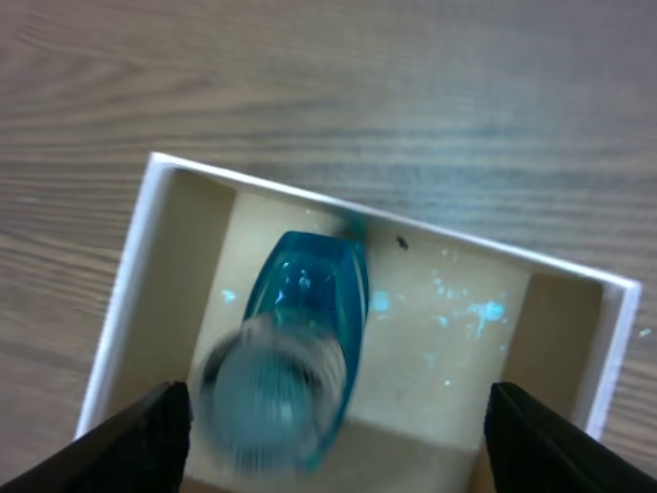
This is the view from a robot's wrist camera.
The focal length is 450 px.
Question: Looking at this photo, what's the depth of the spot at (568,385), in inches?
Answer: 7.0

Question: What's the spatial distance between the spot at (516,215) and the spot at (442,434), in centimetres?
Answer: 13.6

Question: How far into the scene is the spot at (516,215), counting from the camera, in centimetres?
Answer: 25.9

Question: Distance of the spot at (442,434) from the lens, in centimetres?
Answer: 26.0

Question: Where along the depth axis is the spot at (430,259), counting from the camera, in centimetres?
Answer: 26.2

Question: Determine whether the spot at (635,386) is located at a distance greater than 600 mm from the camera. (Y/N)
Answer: N.

